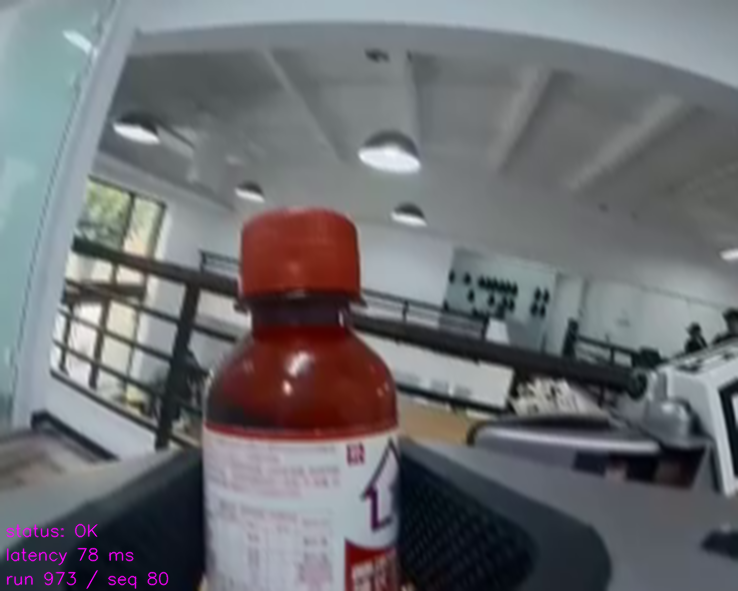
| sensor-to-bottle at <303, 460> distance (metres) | 0.07 |
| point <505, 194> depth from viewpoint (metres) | 6.57 |
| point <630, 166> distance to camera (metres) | 4.80 |
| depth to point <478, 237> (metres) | 6.68 |
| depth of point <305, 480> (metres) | 0.07 |
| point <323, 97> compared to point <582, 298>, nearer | point <323, 97> |
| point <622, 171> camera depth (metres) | 5.00 |
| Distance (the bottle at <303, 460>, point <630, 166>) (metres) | 6.22 |
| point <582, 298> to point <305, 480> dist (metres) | 7.64 |
